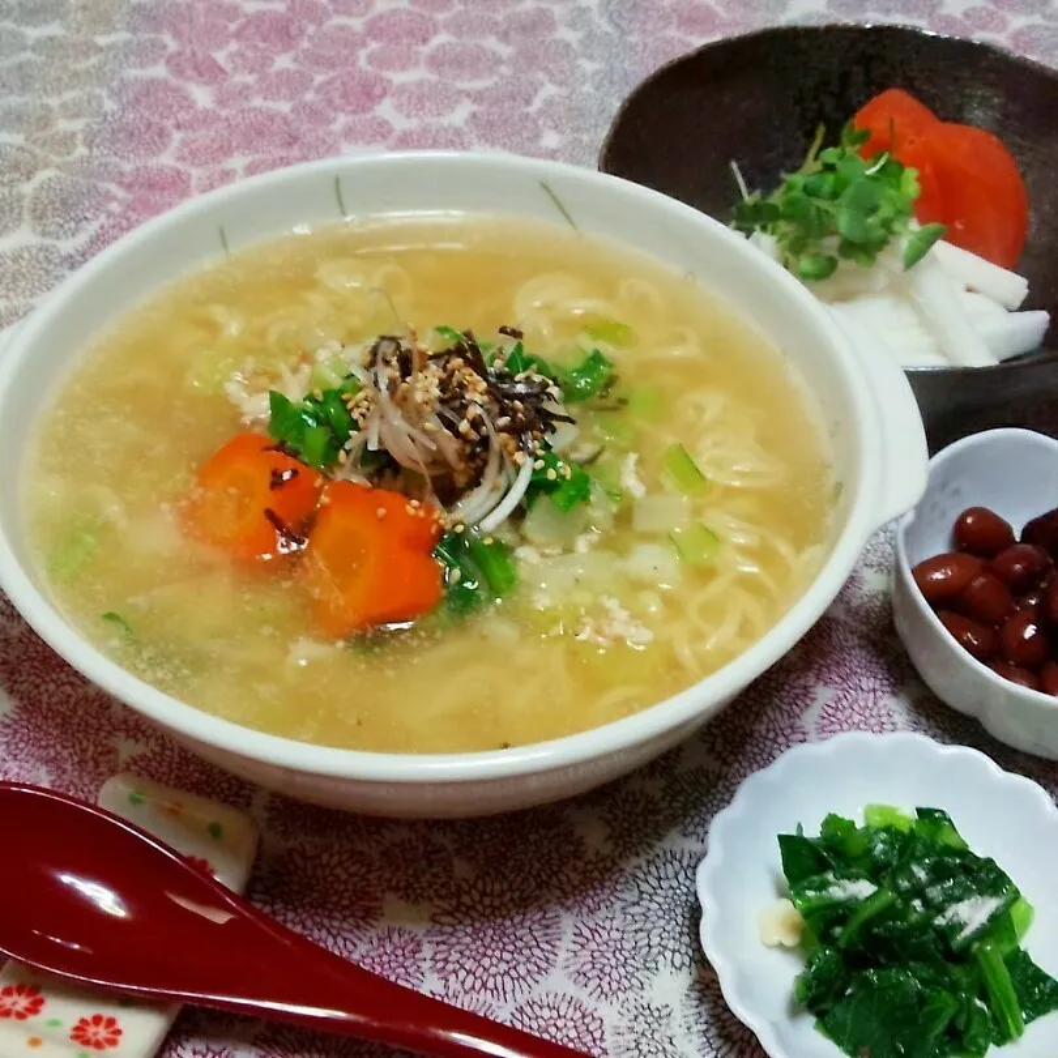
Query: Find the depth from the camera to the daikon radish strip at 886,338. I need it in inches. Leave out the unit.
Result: 19.7
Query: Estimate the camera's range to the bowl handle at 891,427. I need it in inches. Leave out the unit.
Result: 15.2
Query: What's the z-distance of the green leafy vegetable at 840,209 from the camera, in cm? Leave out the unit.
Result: 49.4
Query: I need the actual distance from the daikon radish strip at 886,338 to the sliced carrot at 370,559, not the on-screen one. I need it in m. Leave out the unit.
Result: 0.195
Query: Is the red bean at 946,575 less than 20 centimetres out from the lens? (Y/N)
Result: N
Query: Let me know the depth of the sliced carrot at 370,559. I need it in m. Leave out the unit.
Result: 0.376
